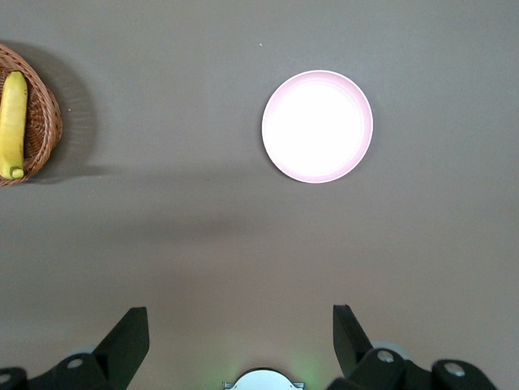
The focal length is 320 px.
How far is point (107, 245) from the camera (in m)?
0.644
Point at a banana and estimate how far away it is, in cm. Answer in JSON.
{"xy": [12, 122], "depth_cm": 53.2}
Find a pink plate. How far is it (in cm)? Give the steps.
Pixel: (316, 125)
Edge pixels: (317, 71), (317, 183)
Size in pixels = 183 - 71 = 112 px
Physical size ≈ 19.9 cm
Depth = focal length · physical size / size in pixels = 320 · 19.9 / 112 = 56.9 cm
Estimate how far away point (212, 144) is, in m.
0.593
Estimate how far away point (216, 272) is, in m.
0.654
